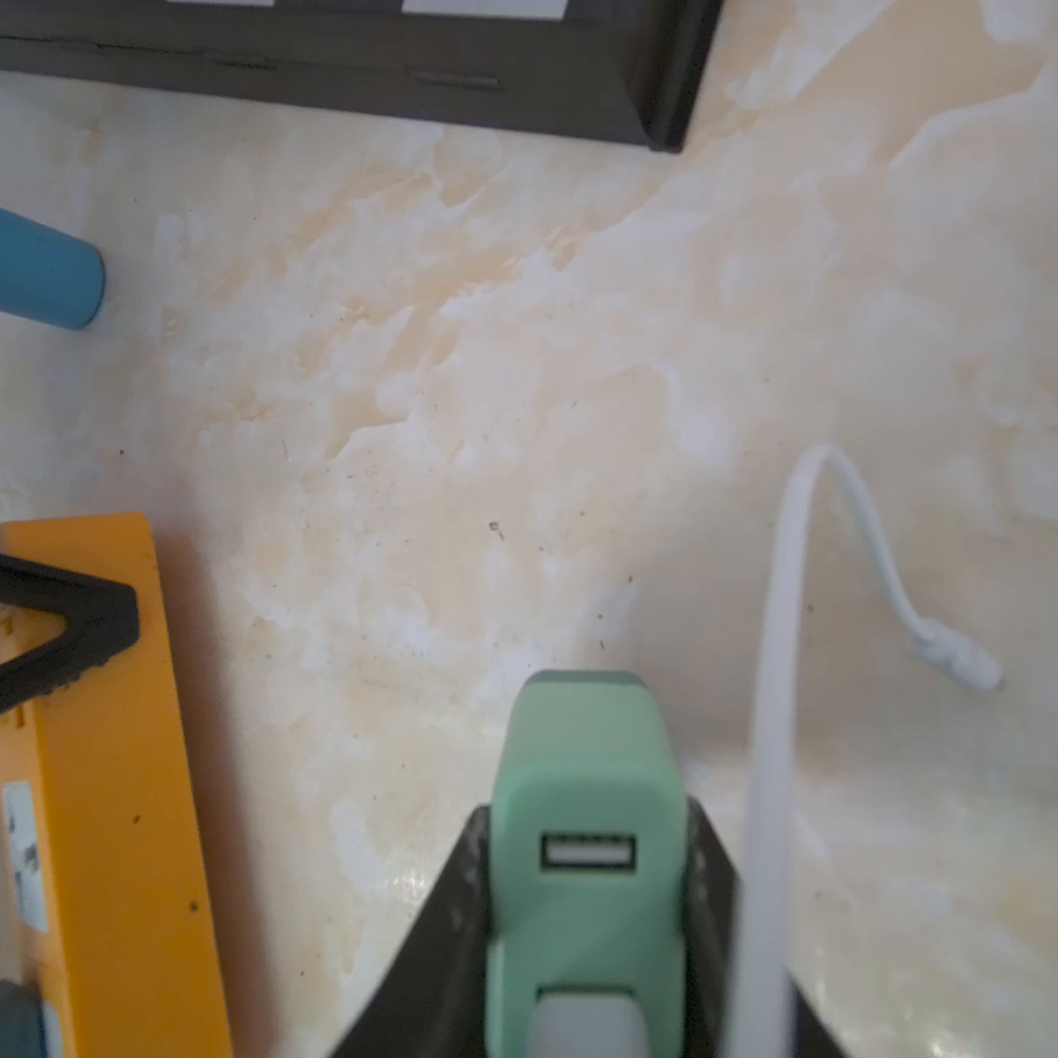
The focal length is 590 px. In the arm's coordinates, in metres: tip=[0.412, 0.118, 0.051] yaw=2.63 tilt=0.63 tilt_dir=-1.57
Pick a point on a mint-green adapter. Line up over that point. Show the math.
Mint-green adapter: pixel (584, 750)
Spot straight below the gripper: (584, 845)
Error right in the image ≈ 0.006 m
Error up in the image ≈ 0.018 m
Image right, in the arm's axes = (cos(yaw), sin(yaw)) = (cos(2.63), sin(2.63)) = (-0.872, 0.490)
Image up, in the arm's axes = (-sin(yaw), cos(yaw)) = (-0.490, -0.872)
Move = error right × image right + error up × image up = 0.006 × (-0.872, 0.490) + 0.018 × (-0.490, -0.872) = (-0.014, -0.013) m
New position = tip + move = (0.412, 0.118) + (-0.014, -0.013) = (0.398, 0.105) m
Length of the move = √((-0.014)² + (-0.013)²) = 0.019 m
Lined up before the move (within 0.02 m)? 0.019 < 0.02, so yes
